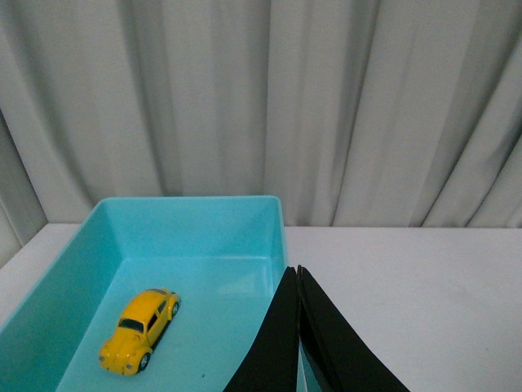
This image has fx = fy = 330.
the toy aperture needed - 1.9 inches.
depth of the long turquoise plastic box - 18.7 inches.
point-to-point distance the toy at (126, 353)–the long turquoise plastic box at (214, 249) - 7.4 inches.
